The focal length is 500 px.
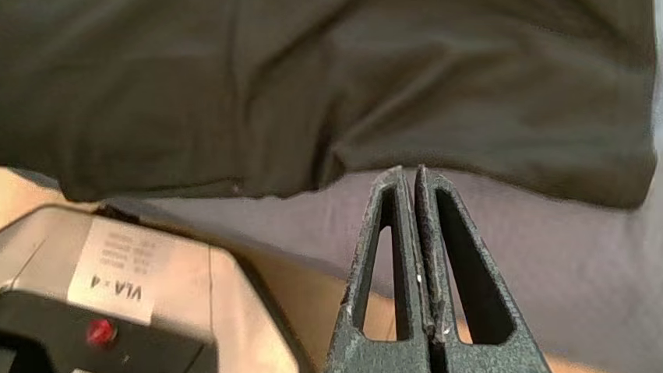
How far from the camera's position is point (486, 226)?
25.5 centimetres

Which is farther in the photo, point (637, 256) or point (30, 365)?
point (30, 365)

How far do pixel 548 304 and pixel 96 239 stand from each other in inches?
19.69

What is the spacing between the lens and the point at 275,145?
25.5 cm

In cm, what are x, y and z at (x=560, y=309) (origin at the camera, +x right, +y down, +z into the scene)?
(12.1, 6.5, 25.5)

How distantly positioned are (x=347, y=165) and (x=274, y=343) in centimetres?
36.2

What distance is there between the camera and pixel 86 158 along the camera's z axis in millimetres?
305

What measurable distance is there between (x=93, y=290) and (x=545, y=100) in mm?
520

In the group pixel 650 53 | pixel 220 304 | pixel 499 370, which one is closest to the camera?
pixel 499 370

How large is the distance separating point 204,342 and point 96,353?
120 mm

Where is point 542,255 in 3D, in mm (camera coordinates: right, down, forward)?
(108, 36, 248)

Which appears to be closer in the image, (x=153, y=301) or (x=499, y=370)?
(x=499, y=370)

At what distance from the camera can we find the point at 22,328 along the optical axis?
58.8cm

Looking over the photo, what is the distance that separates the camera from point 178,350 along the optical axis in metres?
0.547

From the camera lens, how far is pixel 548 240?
0.806 feet

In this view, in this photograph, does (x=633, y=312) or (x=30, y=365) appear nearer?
(x=633, y=312)

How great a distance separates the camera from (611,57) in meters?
0.229

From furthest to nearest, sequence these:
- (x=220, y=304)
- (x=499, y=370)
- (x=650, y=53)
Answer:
(x=220, y=304), (x=650, y=53), (x=499, y=370)

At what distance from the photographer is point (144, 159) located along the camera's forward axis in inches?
11.36

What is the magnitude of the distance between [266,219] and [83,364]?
0.400 m

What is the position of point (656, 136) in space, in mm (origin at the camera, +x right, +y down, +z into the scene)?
(155, -24, 226)

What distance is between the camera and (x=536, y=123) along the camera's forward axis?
0.226 metres

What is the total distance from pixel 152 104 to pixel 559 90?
204 millimetres
